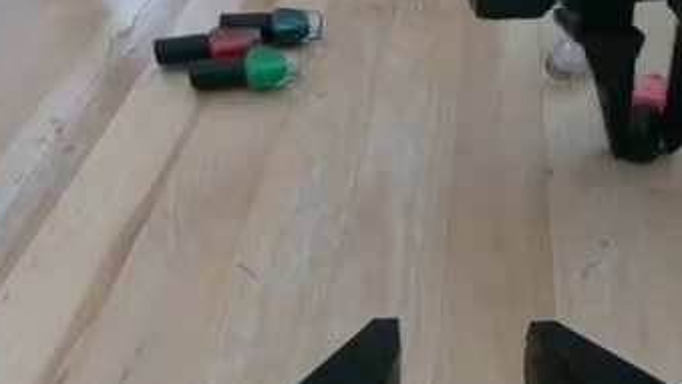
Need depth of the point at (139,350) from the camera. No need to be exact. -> The camera is 0.26 m from the point at (139,350).
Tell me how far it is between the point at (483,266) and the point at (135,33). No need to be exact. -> approx 0.28 m
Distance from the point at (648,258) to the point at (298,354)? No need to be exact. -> About 0.16 m.
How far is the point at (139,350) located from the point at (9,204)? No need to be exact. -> About 0.12 m apart.
